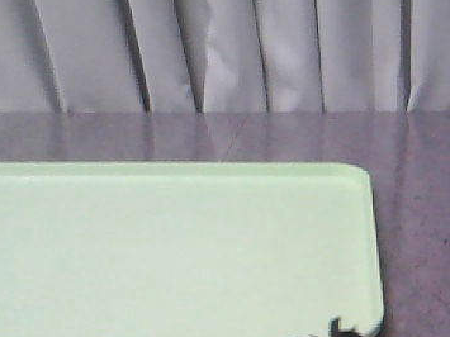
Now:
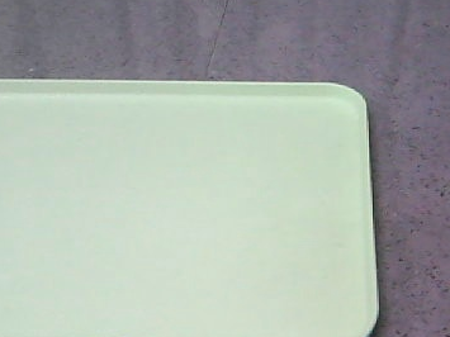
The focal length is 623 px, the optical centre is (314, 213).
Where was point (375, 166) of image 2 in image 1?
[379, 223]
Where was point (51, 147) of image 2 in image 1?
[68, 210]
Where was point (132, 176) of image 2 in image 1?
[143, 229]
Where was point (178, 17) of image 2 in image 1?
[197, 132]
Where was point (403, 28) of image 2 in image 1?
[403, 138]
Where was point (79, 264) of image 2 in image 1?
[83, 288]
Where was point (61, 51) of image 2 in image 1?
[88, 153]
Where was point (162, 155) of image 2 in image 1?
[174, 215]
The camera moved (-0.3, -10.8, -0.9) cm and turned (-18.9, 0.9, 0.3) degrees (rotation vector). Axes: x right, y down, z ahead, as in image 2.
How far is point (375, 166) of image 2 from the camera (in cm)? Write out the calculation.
In image 1: (379, 223)
Lens distortion: small
Corrected for the turn = (379, 223) rotated by (18.9, -0.9, -0.3) degrees = (372, 11)
Shift in y = 11 - 166 = -155 px
Pixels from centre = 11 - 213 = -202 px
Depth = (focal length * move down - pixels from centre * move ahead) / shift = (623 * (-10.8) - (-202) * (-0.9)) / (-155) = (-6728.4 - 181.8) / (-155) = -6910.2 / (-155) = 44.6 cm
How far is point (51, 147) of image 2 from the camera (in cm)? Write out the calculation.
In image 1: (68, 210)
Lens distortion: small
Corrected for the turn = (68, 210) rotated by (18.9, -0.9, -0.3) degrees = (41, -3)
Shift in y = -3 - 147 = -150 px
Pixels from centre = -3 - 213 = -216 px
Depth = (focal length * move down - pixels from centre * move ahead) / shift = (623 * (-10.8) - (-216) * (-0.9)) / (-150) = (-6728.4 - 194.4) / (-150) = -6922.8 / (-150) = 46.2 cm
